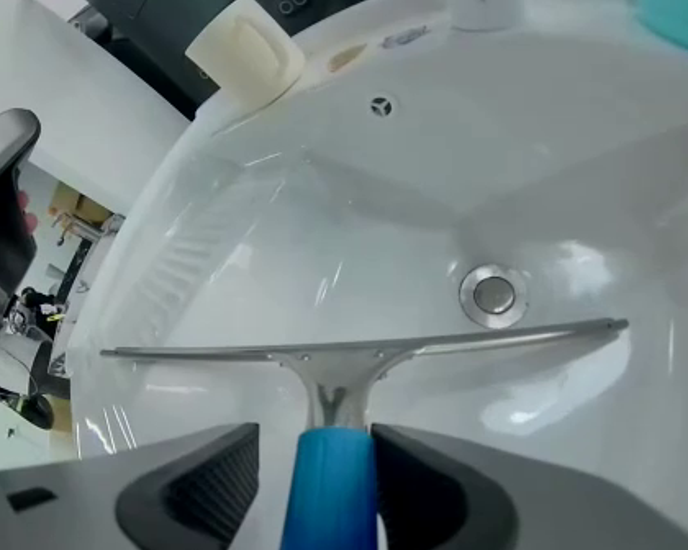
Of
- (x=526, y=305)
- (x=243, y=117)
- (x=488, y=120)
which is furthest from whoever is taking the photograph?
(x=243, y=117)

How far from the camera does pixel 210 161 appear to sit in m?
0.30

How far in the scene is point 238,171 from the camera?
0.30 m

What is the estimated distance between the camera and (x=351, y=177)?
0.808 ft

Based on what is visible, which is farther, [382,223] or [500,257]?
[382,223]

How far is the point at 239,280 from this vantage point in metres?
0.27

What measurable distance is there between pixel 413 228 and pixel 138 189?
0.51 m

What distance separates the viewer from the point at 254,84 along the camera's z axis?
0.20m

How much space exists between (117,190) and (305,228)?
1.340ft

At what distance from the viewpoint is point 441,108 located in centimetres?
16.2

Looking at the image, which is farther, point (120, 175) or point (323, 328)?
point (120, 175)

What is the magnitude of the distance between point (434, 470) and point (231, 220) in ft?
1.04

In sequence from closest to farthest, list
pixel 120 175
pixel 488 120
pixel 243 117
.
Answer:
pixel 488 120, pixel 243 117, pixel 120 175

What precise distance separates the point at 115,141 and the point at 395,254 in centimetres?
53.8

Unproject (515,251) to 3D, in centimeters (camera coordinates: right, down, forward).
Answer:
(15.2, -2.4, 20.1)

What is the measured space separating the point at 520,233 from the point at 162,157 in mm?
604

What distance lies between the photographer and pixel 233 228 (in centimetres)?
28.9

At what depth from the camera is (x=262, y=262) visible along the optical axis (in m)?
0.27

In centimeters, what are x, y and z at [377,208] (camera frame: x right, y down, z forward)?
(3.5, -6.8, 25.2)

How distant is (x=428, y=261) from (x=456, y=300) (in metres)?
0.04

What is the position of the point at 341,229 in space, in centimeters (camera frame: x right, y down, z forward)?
(-0.2, -4.8, 26.4)

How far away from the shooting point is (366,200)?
0.25m
